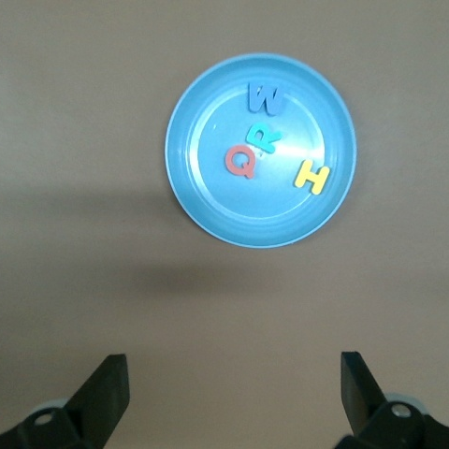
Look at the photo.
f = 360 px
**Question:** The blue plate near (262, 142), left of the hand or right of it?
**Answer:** right

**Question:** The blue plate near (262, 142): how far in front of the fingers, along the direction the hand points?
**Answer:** ~23.5 cm

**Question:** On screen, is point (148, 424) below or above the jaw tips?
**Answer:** below

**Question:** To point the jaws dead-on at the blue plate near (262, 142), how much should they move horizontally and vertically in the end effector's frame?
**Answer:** 1.6 cm to the right / 12.2 cm up

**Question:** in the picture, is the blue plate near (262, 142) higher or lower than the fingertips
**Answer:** higher

